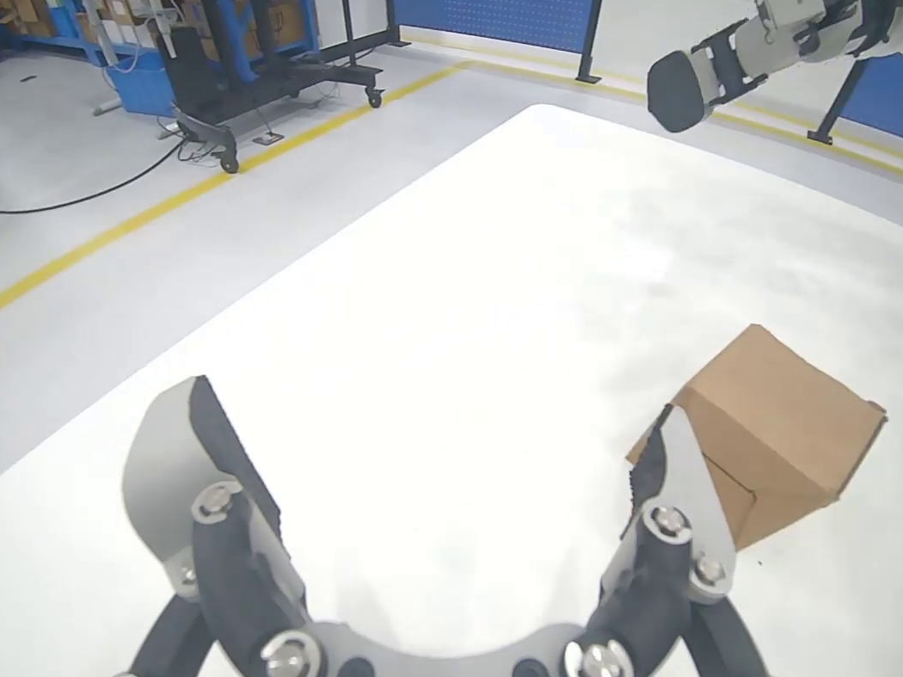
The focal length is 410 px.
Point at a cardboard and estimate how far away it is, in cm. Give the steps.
Position in the image: (785, 437)
Endpoints: (706, 364), (831, 502)
Apparent size = sqrt((831 - 706)**2 + (502 - 364)**2) = 186 px
Physical size ~ 8.5 cm
Depth = focal length * physical size / apparent size = 410 * 8.5 / 186 = 18.7 cm
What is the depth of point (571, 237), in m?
0.428
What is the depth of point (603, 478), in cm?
26.2
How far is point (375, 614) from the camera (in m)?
0.208
